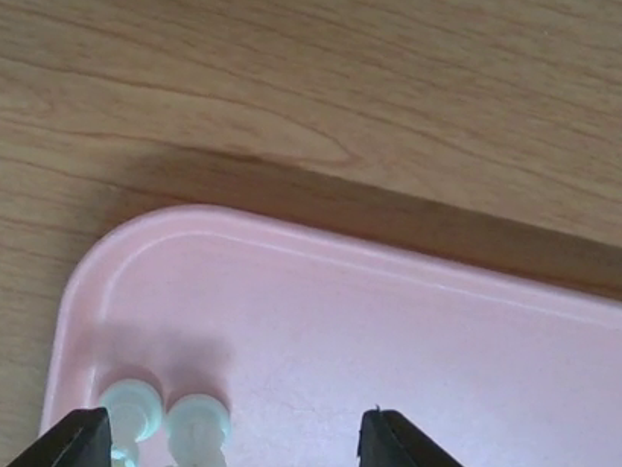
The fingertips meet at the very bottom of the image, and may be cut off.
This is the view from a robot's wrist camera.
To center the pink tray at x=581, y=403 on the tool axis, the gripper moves 0.09 m to the right and 0.04 m down.
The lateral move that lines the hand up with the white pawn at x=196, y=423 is 0.01 m to the left.
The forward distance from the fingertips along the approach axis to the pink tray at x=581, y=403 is 0.06 m.
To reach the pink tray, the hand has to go right.
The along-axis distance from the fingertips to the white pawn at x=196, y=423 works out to 0.05 m.
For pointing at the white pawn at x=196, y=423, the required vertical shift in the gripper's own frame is down.
